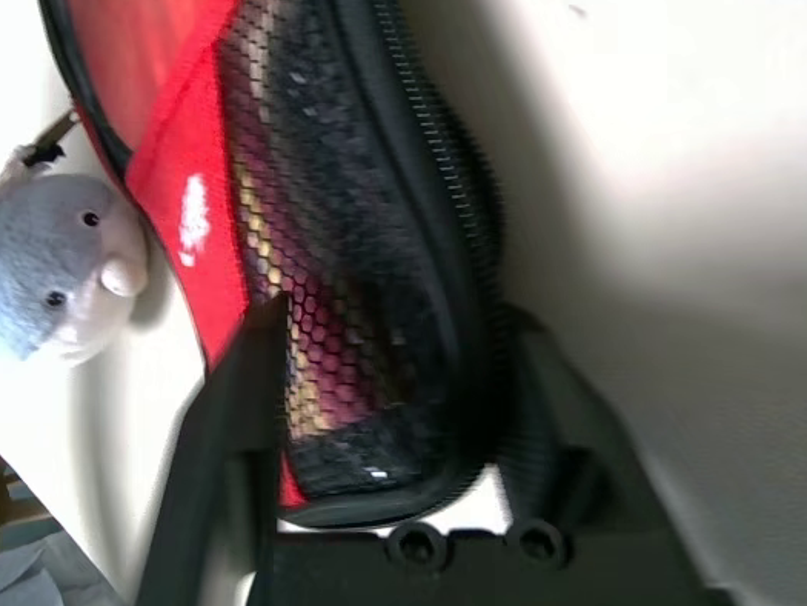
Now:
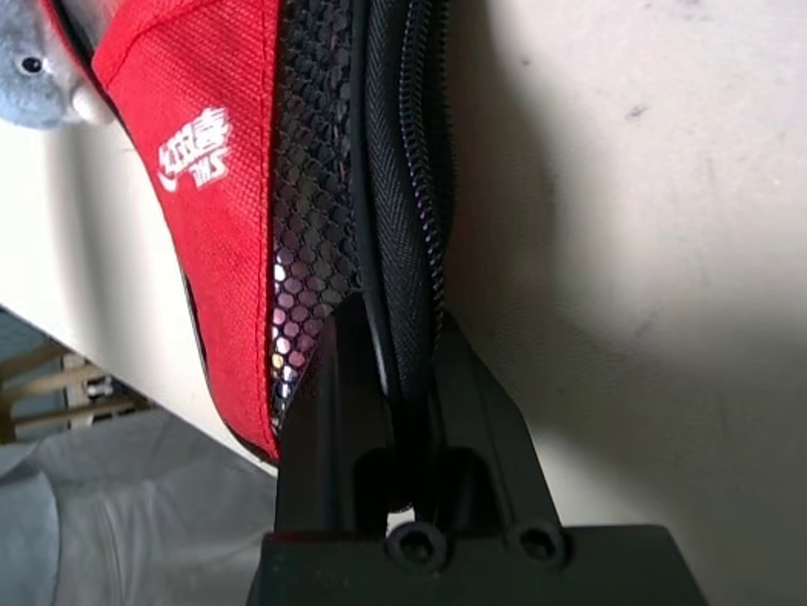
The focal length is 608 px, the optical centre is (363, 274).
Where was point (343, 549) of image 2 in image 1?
on the gripper
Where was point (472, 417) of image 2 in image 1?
on the gripper
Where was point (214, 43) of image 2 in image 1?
hidden
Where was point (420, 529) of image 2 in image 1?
on the gripper
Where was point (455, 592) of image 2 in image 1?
on the gripper
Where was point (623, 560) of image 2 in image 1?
on the gripper
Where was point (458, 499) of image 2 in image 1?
on the gripper
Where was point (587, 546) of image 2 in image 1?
on the gripper
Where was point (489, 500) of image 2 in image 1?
on the gripper
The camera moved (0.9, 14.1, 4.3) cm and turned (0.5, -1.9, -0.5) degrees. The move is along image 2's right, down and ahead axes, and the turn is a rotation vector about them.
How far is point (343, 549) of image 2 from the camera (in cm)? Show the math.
In image 1: it moves with the camera, so can't triangulate
Estimated depth: about 6.2 cm
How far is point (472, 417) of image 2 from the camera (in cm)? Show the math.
In image 1: it moves with the camera, so can't triangulate
Estimated depth: about 9.2 cm
